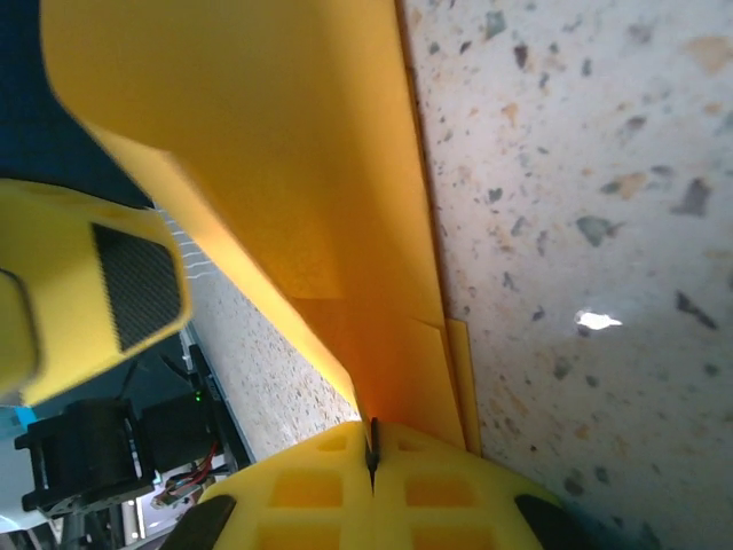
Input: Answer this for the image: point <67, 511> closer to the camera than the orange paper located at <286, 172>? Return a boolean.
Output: false
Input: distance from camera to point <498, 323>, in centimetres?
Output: I'd estimate 6.4 centimetres.
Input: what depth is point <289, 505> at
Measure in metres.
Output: 0.070 metres, roughly.
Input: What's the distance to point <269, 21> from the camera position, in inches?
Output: Point <269, 21> sits about 2.9 inches away.
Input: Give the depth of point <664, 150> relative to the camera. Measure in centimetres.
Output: Maybe 4.0 centimetres.
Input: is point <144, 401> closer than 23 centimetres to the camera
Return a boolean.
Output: false
